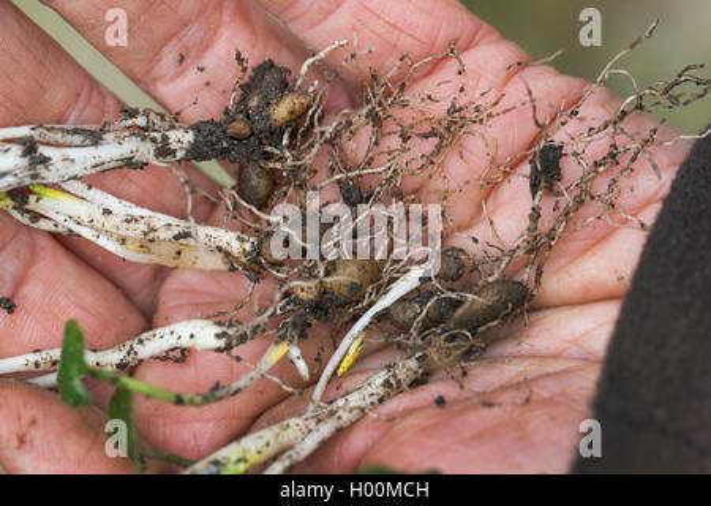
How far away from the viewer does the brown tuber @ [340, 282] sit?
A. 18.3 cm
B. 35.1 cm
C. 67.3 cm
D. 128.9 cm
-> A
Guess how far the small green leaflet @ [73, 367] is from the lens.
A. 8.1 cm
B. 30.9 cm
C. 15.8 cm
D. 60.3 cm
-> C
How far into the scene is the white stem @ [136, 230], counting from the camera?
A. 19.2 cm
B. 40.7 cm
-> A
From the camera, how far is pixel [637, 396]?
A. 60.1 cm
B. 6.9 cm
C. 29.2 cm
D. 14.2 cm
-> D
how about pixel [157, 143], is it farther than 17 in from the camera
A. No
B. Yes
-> A
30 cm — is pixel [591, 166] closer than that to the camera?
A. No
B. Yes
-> B
